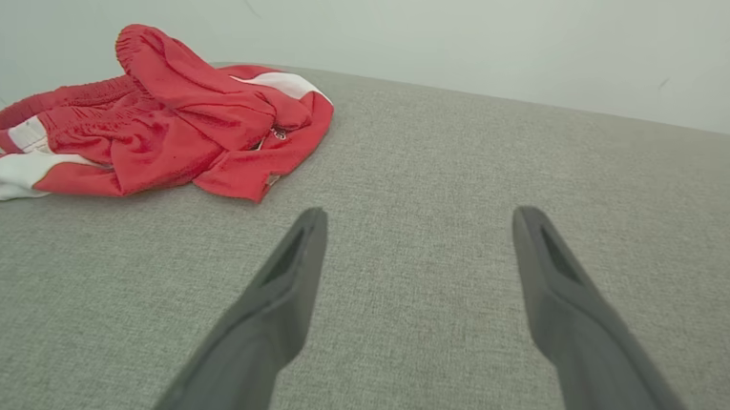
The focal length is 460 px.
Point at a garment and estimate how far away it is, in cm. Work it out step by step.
Location: (182, 123)
Opposite edges: (0, 112), (332, 113)
Size in the image = √((332 - 0)² + (113 - 112)²) = 332 px
True size ≈ 22.5 cm
Distance from the camera = focal length · true size / size in the image = 460 · 22.5 / 332 = 31.2 cm
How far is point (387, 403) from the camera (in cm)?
19.2
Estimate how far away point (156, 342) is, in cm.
20.4
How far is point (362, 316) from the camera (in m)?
0.222
